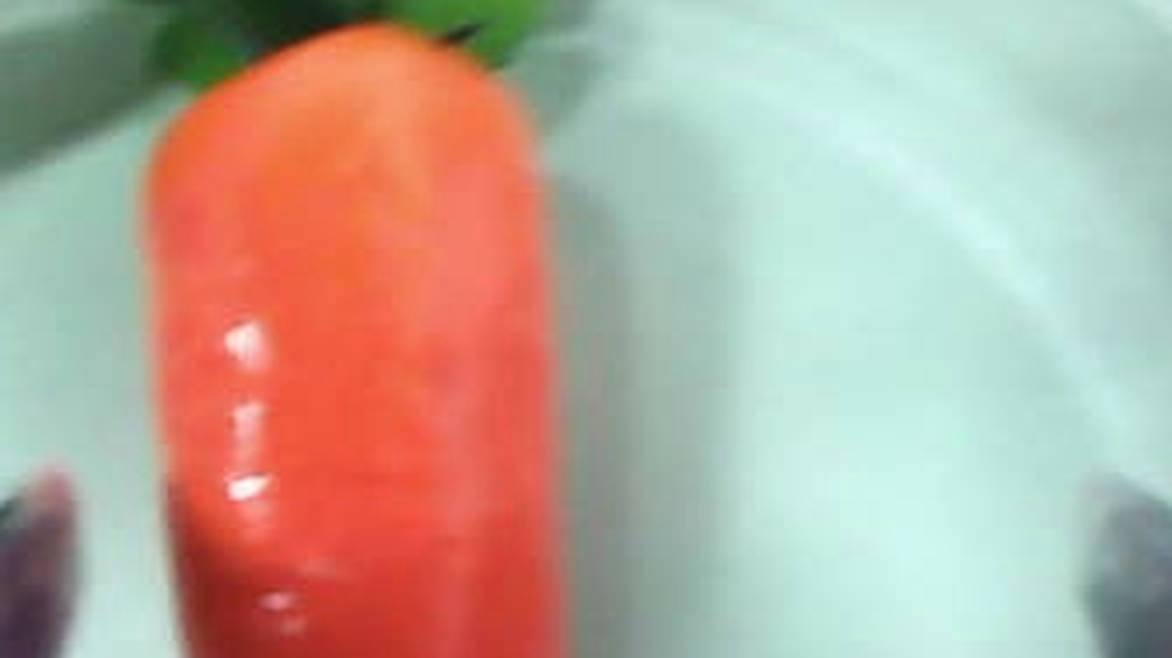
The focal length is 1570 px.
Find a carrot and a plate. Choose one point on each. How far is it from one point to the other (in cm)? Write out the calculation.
Carrot: at (344, 204), depth ≈ 13.8 cm
Plate: at (946, 222), depth ≈ 18.5 cm
Offset across the image ≈ 6.4 cm
Depth offset = 18.5 − 13.8 = 4.7 cm
Distance = √(offset across the image² + depth offset²) = √(6.4² + 4.7²) = 7.9 cm
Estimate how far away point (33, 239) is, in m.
0.184
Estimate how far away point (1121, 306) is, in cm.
18.1
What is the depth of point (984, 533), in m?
0.170
